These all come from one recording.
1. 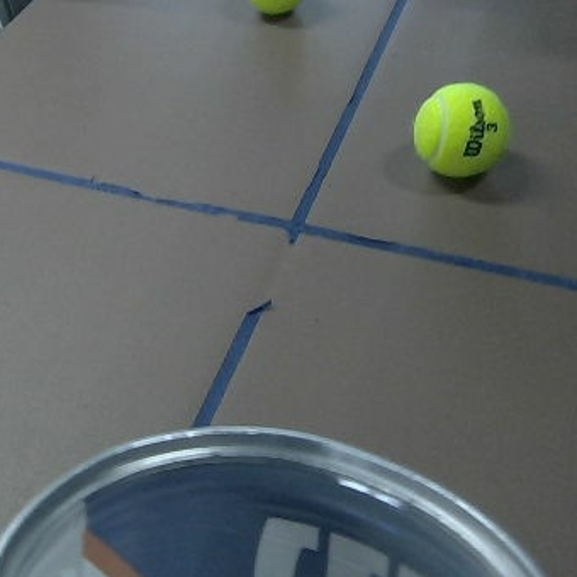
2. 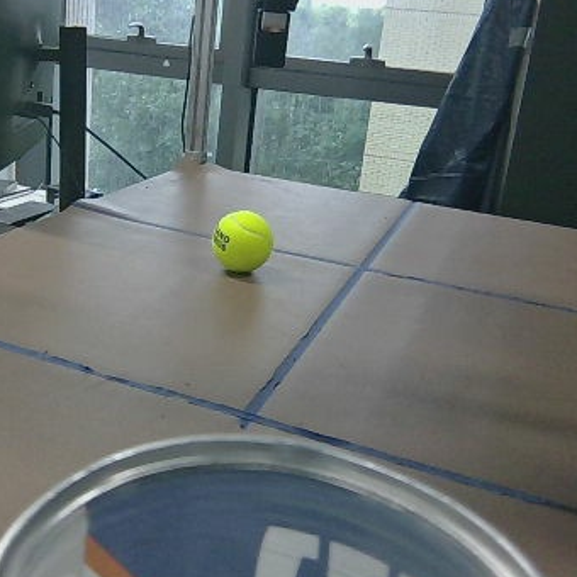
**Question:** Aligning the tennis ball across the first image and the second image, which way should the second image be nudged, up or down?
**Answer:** up

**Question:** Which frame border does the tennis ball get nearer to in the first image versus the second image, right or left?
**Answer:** right

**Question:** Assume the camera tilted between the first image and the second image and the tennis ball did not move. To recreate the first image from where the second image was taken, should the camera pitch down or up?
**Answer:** down

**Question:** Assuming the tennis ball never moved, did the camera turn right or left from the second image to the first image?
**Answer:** left

